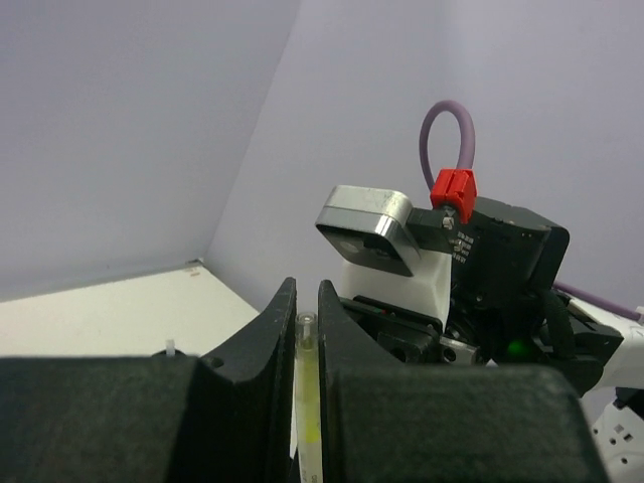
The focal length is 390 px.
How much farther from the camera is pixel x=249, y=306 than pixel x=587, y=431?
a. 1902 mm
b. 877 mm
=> b
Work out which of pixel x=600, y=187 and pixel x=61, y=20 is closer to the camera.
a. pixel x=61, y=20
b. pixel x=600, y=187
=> a
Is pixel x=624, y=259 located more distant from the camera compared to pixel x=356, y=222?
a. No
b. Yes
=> b
